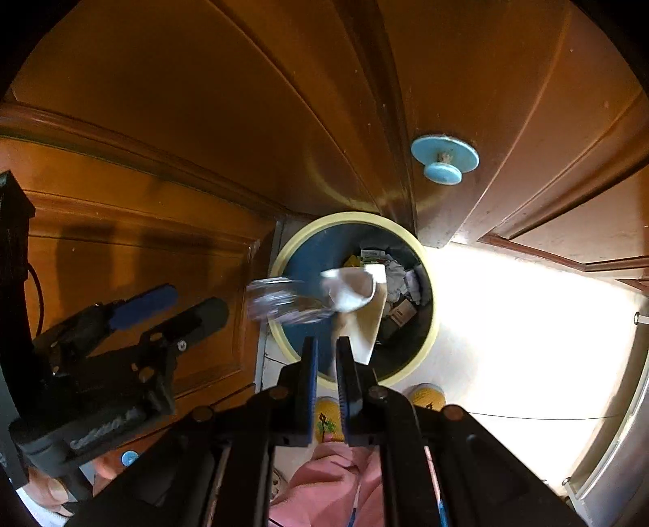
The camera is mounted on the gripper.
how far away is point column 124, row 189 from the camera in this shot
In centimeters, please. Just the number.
21.7

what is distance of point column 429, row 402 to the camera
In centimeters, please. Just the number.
46.5

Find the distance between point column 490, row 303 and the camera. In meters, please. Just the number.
0.446

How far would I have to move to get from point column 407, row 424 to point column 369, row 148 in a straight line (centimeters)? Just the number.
14.7

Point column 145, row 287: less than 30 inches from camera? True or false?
true

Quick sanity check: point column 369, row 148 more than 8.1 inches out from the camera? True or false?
false

